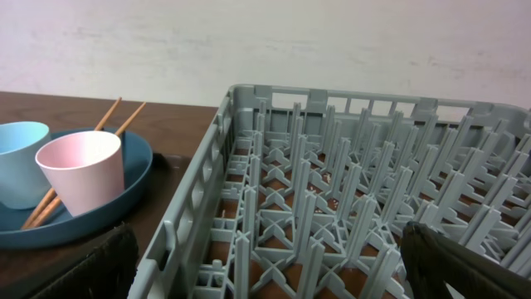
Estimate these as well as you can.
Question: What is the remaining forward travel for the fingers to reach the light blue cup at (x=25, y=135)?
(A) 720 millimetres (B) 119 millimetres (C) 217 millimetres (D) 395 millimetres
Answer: (C)

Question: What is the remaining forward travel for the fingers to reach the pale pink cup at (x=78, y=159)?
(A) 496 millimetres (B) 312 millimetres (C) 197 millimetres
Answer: (C)

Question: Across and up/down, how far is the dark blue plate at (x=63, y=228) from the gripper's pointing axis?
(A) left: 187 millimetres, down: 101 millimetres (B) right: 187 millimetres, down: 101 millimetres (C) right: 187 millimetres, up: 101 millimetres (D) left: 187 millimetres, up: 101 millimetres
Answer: (A)

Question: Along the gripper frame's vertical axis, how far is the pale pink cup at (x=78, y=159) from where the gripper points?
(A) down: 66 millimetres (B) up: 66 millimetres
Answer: (A)

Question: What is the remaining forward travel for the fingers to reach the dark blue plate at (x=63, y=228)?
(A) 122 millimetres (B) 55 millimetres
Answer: (A)

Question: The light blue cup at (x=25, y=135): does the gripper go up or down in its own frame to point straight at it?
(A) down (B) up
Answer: (A)

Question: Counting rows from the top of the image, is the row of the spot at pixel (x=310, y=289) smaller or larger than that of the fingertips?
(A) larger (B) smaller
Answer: (A)

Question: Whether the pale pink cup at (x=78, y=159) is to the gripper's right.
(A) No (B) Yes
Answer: (A)

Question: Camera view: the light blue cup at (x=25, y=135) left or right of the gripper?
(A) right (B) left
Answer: (B)

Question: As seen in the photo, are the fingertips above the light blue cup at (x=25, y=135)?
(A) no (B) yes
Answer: (A)

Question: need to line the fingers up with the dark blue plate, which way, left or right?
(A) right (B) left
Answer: (B)

